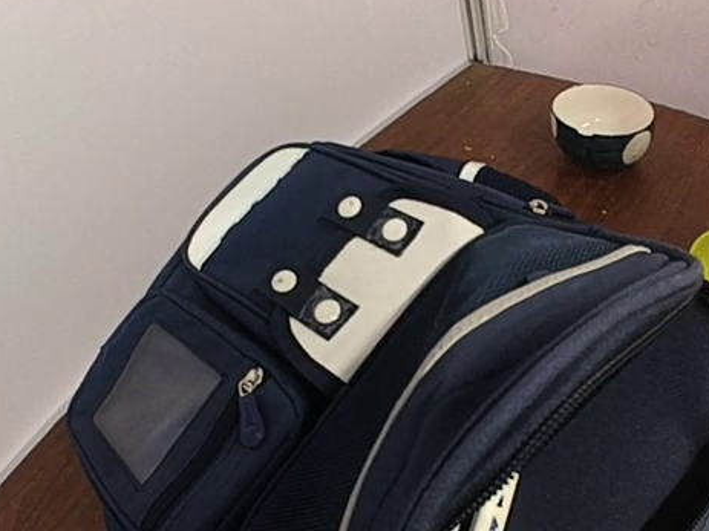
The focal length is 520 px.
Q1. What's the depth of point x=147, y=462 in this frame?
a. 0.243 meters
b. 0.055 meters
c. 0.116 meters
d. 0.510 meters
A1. a.

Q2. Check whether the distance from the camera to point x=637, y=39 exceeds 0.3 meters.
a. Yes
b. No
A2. a.

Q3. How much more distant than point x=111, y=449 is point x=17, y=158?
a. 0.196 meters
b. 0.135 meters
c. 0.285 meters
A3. b.

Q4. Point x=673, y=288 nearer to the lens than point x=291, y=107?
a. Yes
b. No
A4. a.

